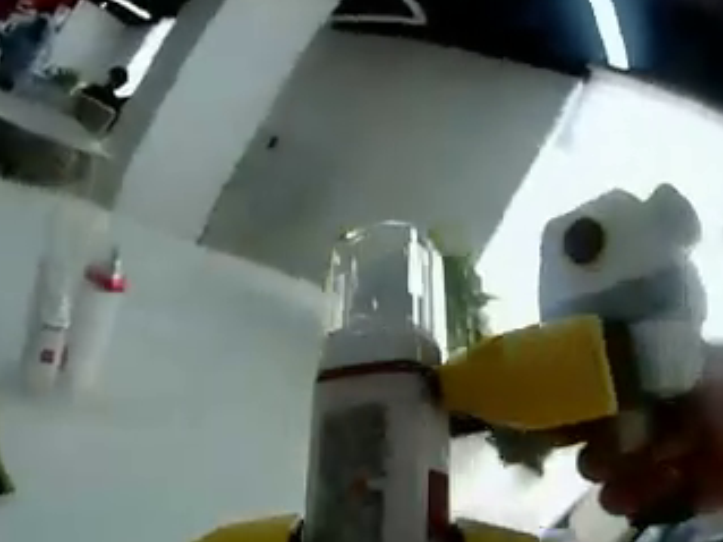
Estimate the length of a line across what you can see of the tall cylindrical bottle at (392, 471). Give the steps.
True size ≈ 3.0 cm
Edge pixels: (309, 471), (447, 471)
Size in the image = 447 - 309 = 138 px
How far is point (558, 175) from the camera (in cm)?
253.7
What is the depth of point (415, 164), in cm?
296.0
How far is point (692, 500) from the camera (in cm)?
17.7
